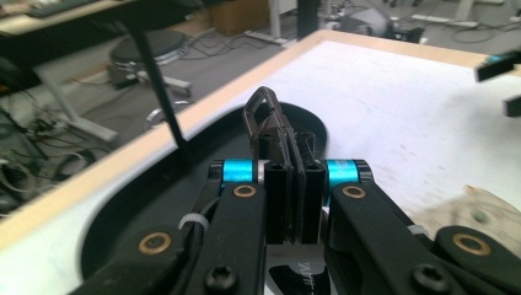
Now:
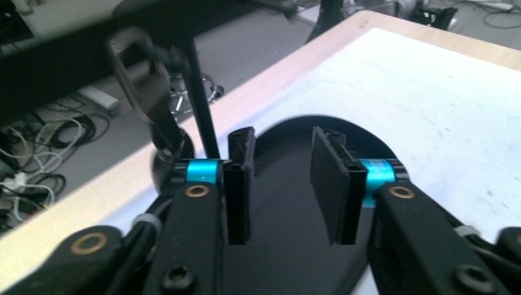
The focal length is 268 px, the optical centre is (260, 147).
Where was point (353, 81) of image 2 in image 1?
[303, 80]
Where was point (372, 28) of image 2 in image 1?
[325, 42]
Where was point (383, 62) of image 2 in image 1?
[330, 64]
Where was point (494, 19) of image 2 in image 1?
[462, 35]
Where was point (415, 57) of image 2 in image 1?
[357, 58]
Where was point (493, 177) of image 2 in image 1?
[407, 136]
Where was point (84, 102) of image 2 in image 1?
[85, 137]
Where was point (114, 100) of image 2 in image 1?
[113, 132]
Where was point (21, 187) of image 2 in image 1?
hidden
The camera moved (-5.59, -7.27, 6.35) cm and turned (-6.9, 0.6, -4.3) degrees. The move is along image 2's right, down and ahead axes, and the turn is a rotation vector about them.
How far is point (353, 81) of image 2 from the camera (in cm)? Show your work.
Same point in image 1: (303, 80)
Lens distortion: small
With the camera's turn undone = (303, 80) rotated by (6.9, -0.6, 4.3) degrees = (308, 48)
Disparity in x = 308 - 353 = -45 px
Pixels from centre = 308 - 260 = 48 px
Depth = (focal length · move right - pixels from centre · move ahead) / disparity = (268 · (-5.59) - 48 · 6.35) / (-45) = (-1498.12 - 304.8) / (-45) = -1802.92 / (-45) = 40.1 cm
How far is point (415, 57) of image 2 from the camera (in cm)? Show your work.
Same point in image 1: (357, 58)
Lens distortion: small
With the camera's turn undone = (357, 58) rotated by (6.9, -0.6, 4.3) degrees = (366, 29)
Disparity in x = 366 - 415 = -49 px
Pixels from centre = 366 - 260 = 106 px
Depth = (focal length · move right - pixels from centre · move ahead) / disparity = (268 · (-5.59) - 106 · 6.35) / (-49) = (-1498.12 - 673.1) / (-49) = -2171.22 / (-49) = 44.3 cm
